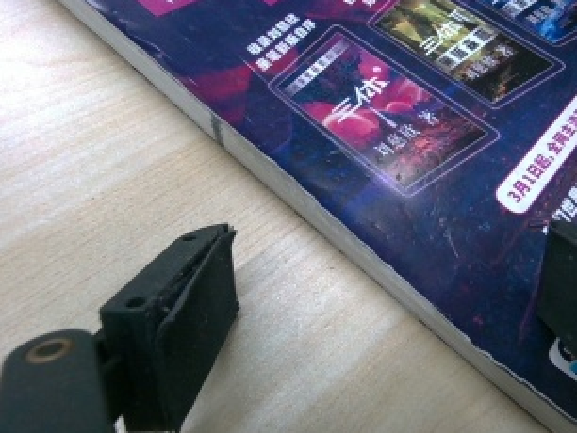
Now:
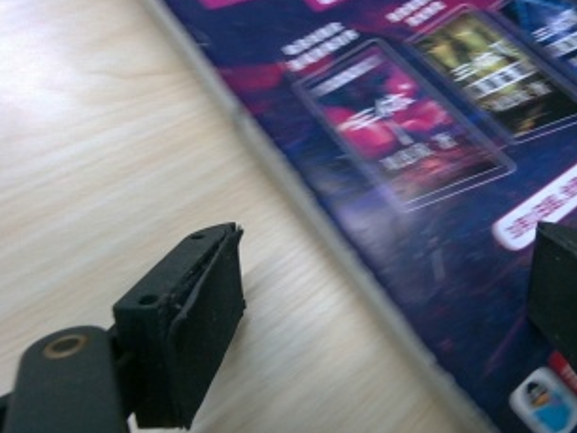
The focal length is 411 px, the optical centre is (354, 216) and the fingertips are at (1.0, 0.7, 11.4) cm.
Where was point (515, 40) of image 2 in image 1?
[470, 6]
